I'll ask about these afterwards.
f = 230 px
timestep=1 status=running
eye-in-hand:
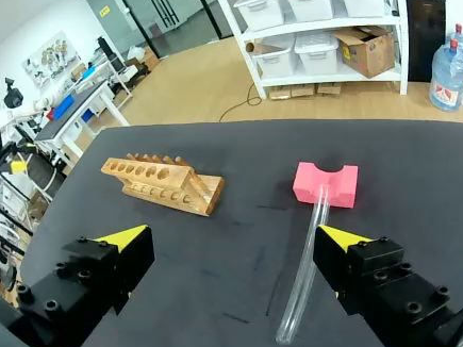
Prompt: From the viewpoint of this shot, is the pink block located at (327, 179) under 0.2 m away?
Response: No

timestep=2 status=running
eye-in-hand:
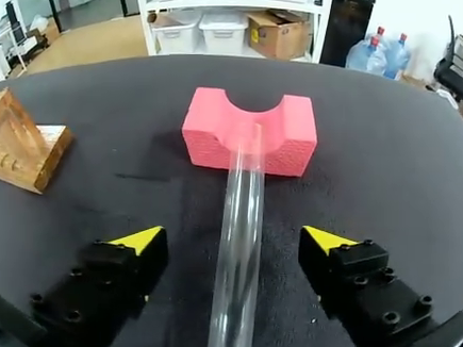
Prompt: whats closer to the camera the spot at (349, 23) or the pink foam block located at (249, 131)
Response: The pink foam block located at (249, 131)

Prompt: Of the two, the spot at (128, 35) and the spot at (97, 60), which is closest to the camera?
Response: The spot at (97, 60)

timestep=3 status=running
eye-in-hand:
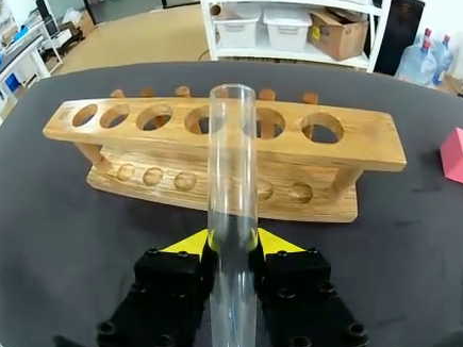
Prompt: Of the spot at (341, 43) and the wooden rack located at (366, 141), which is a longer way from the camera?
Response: The spot at (341, 43)

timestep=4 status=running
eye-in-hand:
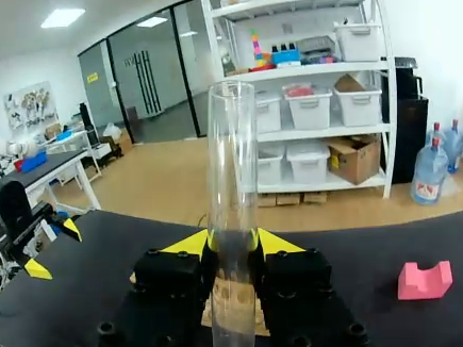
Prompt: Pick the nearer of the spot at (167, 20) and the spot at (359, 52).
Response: The spot at (359, 52)

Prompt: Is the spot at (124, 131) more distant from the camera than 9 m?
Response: No

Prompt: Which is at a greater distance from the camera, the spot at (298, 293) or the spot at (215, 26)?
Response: The spot at (215, 26)

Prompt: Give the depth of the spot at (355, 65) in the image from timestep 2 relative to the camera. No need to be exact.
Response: Approximately 1.1 m

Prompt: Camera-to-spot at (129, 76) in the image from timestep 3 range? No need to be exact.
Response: Approximately 0.3 m

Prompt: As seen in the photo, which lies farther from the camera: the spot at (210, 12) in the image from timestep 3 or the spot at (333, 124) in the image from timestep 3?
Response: The spot at (210, 12) in the image from timestep 3

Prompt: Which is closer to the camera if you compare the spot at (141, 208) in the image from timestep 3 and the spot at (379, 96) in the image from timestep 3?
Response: The spot at (141, 208) in the image from timestep 3

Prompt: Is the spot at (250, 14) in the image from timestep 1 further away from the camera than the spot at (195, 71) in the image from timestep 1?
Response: No

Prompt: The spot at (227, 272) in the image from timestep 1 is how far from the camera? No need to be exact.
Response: Approximately 0.3 m

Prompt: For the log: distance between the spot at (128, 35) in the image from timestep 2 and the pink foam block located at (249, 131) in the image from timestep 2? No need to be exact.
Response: Approximately 2.7 m

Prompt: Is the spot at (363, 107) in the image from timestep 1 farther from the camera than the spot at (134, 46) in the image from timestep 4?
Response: No

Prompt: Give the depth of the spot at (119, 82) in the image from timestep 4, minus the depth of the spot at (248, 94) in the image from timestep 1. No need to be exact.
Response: 1.7 m

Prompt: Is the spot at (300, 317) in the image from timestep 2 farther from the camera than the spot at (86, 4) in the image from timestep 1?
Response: No

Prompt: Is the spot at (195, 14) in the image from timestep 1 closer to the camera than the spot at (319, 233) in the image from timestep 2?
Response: No

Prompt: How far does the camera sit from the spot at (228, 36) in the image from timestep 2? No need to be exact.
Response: Approximately 1.2 m

